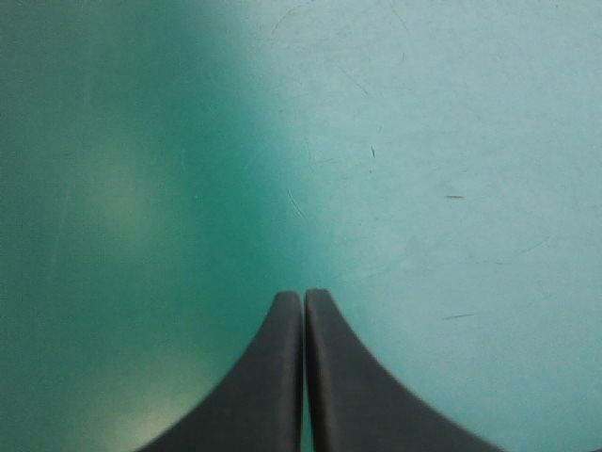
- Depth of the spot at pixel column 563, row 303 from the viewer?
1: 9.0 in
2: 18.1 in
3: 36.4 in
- 1
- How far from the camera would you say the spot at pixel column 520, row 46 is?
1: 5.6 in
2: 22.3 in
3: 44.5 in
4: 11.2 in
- 4
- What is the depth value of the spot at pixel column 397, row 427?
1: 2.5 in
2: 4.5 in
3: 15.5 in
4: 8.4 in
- 1
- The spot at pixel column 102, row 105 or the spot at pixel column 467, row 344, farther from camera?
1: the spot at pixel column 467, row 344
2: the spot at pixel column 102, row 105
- 2
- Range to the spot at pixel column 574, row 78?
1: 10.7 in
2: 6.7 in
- 1
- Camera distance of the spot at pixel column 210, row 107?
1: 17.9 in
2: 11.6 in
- 2
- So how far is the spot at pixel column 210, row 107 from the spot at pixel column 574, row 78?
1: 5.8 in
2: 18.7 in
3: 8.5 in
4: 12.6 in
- 3
